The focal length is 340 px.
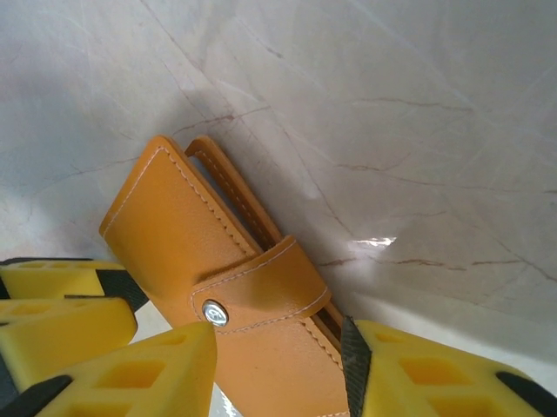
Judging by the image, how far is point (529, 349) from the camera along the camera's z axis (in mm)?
84

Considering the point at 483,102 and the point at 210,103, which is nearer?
the point at 483,102

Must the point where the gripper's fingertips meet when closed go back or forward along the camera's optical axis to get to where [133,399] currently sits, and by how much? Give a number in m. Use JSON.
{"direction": "back", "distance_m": 0.036}

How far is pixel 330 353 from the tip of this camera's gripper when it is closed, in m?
0.02

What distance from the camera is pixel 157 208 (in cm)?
10.9

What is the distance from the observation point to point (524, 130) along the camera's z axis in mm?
66

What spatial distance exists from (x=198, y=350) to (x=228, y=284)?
0.03 m

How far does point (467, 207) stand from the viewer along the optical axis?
0.08 m

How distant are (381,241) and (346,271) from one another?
1.6 centimetres

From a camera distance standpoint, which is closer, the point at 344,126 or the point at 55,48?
the point at 344,126

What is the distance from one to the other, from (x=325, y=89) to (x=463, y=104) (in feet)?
0.10

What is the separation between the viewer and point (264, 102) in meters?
0.09

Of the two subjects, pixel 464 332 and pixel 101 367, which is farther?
pixel 464 332

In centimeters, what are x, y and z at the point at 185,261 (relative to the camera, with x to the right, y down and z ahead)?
(-2.9, 1.7, 11.2)

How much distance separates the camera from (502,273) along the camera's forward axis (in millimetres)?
79

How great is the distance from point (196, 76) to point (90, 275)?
0.351 feet

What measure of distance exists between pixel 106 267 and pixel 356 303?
11.9 cm

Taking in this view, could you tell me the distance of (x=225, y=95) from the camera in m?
0.10

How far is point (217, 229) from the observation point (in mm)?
99

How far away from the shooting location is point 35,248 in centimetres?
22.9

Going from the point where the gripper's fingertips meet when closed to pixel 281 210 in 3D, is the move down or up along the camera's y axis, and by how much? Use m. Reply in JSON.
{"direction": "up", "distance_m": 0.035}

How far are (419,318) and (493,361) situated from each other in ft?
0.10

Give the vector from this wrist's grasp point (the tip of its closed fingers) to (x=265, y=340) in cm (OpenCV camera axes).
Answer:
(-0.4, 0.6, 1.3)

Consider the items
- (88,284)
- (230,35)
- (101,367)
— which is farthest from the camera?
(88,284)

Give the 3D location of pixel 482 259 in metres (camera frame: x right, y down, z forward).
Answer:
(0.049, 0.012, 0.080)

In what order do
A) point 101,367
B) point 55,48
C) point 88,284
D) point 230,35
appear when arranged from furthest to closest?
point 88,284
point 55,48
point 230,35
point 101,367

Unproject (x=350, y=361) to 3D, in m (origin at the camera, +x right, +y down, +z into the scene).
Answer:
(0.019, 0.038, 0.084)
